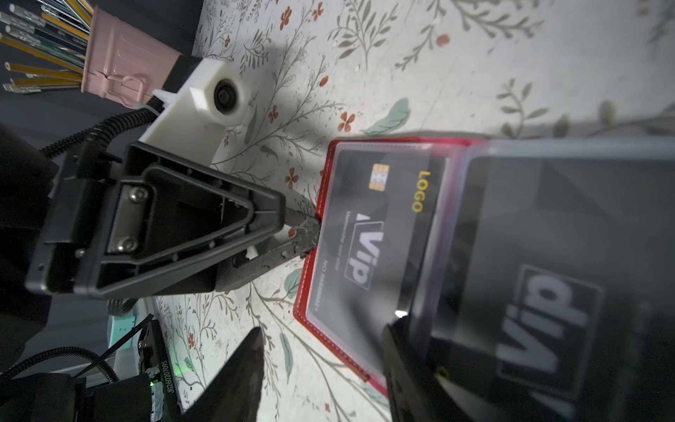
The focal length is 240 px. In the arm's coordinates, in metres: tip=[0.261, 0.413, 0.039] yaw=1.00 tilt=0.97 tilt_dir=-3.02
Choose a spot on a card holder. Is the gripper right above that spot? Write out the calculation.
Card holder: at (310, 300)
Where the gripper would land: (329, 342)
Gap right in the image ≈ -0.035 m
Gap up in the image ≈ 0.011 m
Image right, in the arm's axes = (cos(yaw), sin(yaw)) = (cos(1.00), sin(1.00)) = (0.540, 0.841)
Image up, in the arm's axes = (-sin(yaw), cos(yaw)) = (-0.841, 0.540)
Move = gap right × image right + gap up × image up = -0.035 × (0.540, 0.841) + 0.011 × (-0.841, 0.540) = (-0.028, -0.023) m
Target = tip + move = (0.261, 0.413) + (-0.028, -0.023) = (0.233, 0.390) m
Length of the move = √((-0.028)² + (-0.023)²) = 0.036 m
Lined up (within 0.02 m)? 0.036 ≥ 0.02, so no
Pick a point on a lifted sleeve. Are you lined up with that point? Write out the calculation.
Lifted sleeve: at (541, 239)
Where the gripper would land: (329, 342)
Gap right in the image ≈ 0.069 m
Gap up in the image ≈ 0.036 m
Image right, in the arm's axes = (cos(yaw), sin(yaw)) = (cos(1.00), sin(1.00)) = (0.540, 0.841)
Image up, in the arm's axes = (-sin(yaw), cos(yaw)) = (-0.841, 0.540)
Move = gap right × image right + gap up × image up = 0.069 × (0.540, 0.841) + 0.036 × (-0.841, 0.540) = (0.007, 0.077) m
Target = tip + move = (0.261, 0.413) + (0.007, 0.077) = (0.268, 0.490) m
Length of the move = √(0.007² + 0.077²) = 0.077 m
Lined up (within 0.02 m)? 0.077 ≥ 0.02, so no
